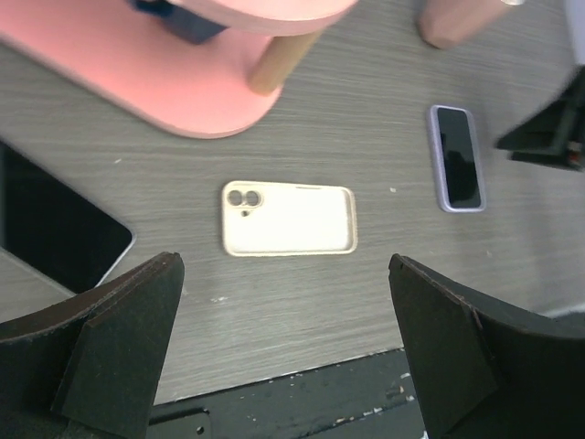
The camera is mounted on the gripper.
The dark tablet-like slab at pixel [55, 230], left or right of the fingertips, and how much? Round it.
Probably 19 cm to the left.
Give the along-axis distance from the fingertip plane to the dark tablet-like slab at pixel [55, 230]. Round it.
10 cm.
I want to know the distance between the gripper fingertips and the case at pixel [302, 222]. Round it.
Approximately 24 cm.
